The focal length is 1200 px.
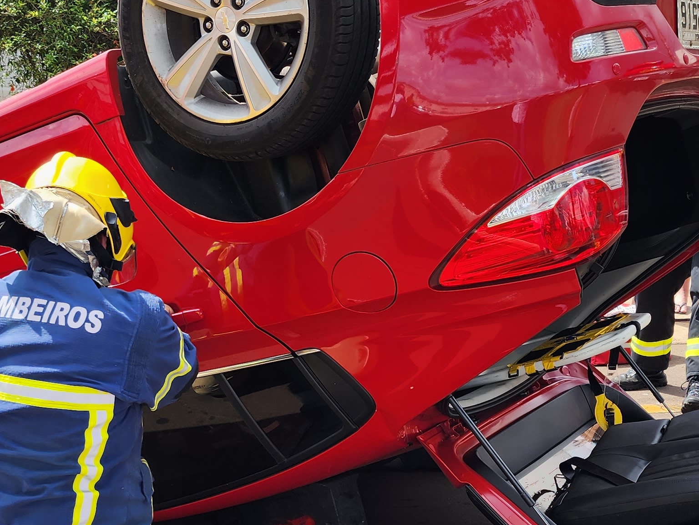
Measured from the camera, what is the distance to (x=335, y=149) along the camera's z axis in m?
3.20

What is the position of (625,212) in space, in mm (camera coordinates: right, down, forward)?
(722, -128, 3181)

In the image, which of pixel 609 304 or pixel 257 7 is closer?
pixel 257 7

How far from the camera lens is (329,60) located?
2.99 m

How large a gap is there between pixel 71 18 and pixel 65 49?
0.18m

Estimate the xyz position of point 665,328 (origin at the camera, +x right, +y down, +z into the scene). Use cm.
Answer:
(146, 31, 559)

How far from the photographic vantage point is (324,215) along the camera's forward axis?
3.12 m

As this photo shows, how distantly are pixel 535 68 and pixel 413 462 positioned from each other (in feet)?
6.46

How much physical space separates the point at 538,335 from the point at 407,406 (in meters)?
0.40

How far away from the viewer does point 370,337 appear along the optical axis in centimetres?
321

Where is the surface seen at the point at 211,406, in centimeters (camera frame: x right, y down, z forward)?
(-41, 43, 352)

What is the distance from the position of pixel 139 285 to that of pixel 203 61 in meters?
0.66

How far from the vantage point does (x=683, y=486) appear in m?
3.21

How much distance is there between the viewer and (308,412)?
3.39 m

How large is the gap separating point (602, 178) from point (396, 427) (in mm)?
868

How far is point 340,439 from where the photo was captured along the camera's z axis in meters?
3.37

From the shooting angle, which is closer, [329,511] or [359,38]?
[359,38]

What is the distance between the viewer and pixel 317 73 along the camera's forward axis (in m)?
3.00

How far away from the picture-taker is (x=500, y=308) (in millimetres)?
3108

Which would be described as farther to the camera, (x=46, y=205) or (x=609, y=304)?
(x=609, y=304)

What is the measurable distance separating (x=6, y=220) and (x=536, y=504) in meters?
1.65
